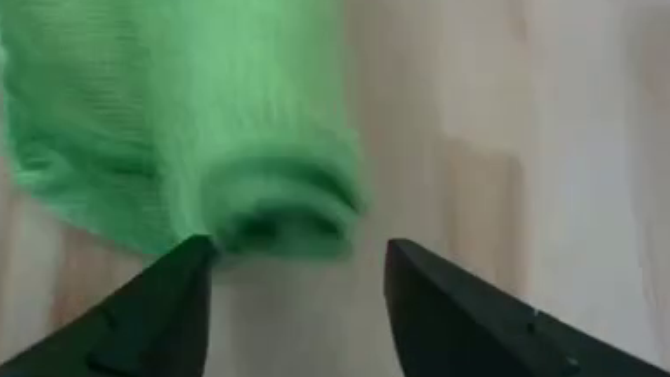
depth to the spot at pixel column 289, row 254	0.13 m
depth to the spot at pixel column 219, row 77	0.12 m
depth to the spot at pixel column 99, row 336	0.06 m
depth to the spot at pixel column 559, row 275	0.18 m
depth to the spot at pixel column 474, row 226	0.16 m
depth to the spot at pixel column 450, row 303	0.08 m
